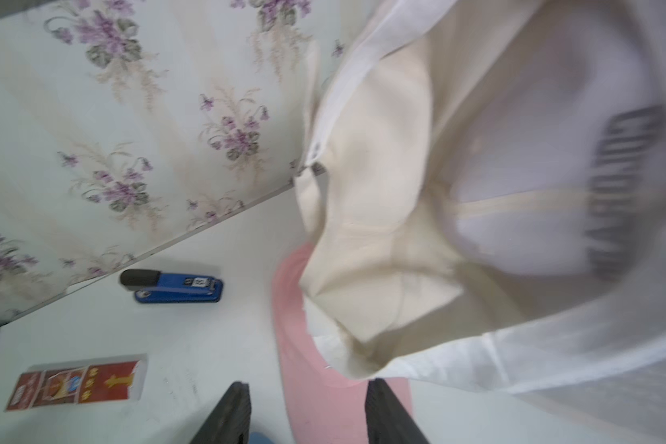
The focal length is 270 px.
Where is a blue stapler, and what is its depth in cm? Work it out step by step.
Location: (174, 286)
Endpoints: (170, 303), (172, 272)
Size in the image = √((172 - 170)² + (303 - 272)²) = 31 px
Physical size ≈ 5.3 cm
Distance from the camera = focal length · physical size / size in the image = 270 · 5.3 / 31 = 46.2 cm
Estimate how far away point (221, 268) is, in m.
0.482
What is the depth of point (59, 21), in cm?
29.9
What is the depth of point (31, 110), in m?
0.338
